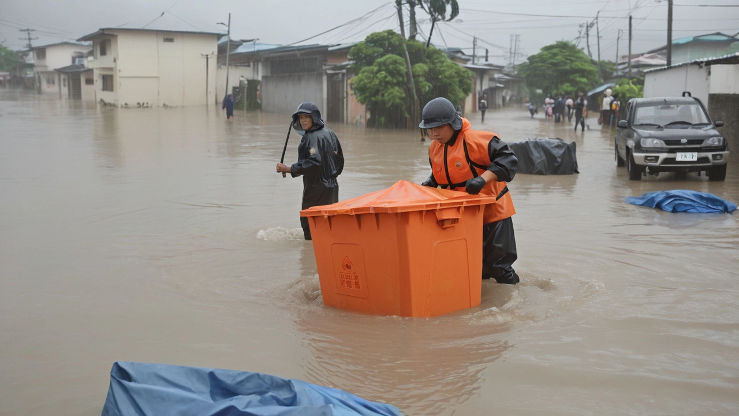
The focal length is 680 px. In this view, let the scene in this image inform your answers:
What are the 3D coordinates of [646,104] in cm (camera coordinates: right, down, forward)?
(518, -193, 1270)

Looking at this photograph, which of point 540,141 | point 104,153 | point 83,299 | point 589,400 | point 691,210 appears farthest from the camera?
point 104,153

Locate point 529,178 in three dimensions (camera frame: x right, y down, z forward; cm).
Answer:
(303, -56, 1288)

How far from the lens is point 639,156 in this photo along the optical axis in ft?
38.3

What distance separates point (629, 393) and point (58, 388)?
3046 millimetres

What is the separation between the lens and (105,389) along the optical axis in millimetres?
3668

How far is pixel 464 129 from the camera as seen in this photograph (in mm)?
4734

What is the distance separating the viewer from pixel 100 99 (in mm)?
49594

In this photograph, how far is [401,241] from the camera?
4.22 meters

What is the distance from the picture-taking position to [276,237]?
7645 mm

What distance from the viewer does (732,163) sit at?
14.6 metres

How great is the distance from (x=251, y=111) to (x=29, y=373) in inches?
1606

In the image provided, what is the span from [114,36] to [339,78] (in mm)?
20973

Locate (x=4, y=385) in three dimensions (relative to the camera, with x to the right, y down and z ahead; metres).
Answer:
(-1.97, 0.96, 3.67)

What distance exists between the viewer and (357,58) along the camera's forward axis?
28531mm

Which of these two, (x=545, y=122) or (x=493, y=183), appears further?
(x=545, y=122)

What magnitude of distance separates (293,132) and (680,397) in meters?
24.3

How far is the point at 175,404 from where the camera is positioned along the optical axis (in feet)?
9.69

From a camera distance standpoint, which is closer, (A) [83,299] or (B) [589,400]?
(B) [589,400]

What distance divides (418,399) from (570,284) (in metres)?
2.62

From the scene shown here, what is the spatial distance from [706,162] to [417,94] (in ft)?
57.1

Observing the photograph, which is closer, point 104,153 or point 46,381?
point 46,381

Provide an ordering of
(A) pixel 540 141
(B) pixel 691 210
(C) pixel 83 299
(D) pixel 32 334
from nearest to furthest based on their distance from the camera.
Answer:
(D) pixel 32 334 → (C) pixel 83 299 → (B) pixel 691 210 → (A) pixel 540 141
